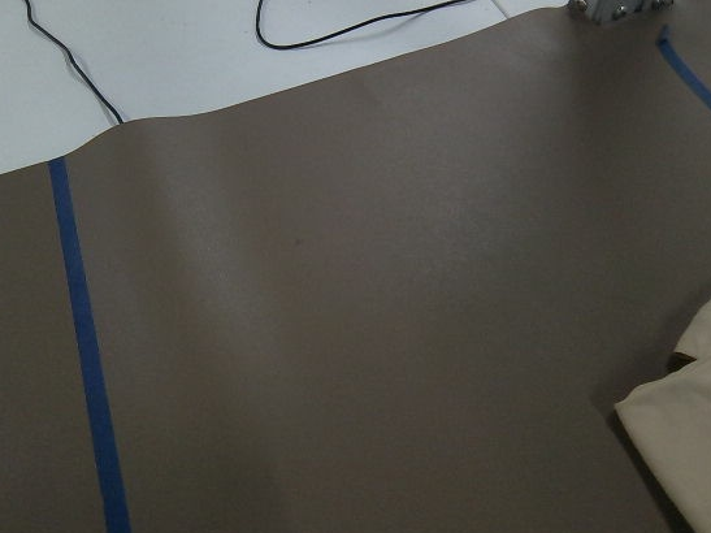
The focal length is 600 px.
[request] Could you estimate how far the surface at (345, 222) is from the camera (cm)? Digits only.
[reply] 34.1
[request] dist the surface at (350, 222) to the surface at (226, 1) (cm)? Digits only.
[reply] 38.8
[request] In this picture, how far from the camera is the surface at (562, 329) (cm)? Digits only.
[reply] 30.6
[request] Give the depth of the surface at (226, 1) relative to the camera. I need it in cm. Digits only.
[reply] 61.2
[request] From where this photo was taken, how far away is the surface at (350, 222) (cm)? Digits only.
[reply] 34.1
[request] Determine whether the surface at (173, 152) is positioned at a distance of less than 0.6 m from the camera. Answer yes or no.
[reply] yes
